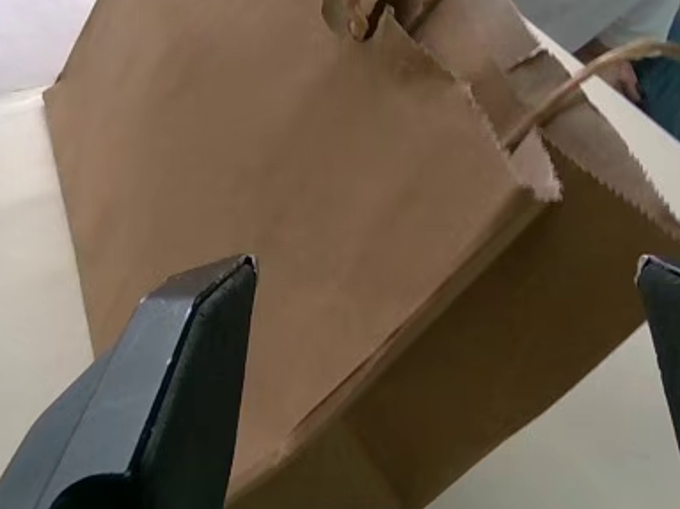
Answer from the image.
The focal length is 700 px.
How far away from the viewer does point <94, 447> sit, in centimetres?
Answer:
Approx. 6.4 centimetres.
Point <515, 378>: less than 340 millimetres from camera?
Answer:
Yes.
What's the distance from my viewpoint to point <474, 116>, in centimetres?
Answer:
Approx. 12.8 centimetres.
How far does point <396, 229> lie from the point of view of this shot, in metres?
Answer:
Approx. 0.139 metres.
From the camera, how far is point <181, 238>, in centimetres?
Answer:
Approx. 20.1 centimetres.
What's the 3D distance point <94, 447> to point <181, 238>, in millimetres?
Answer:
Approx. 140 millimetres.
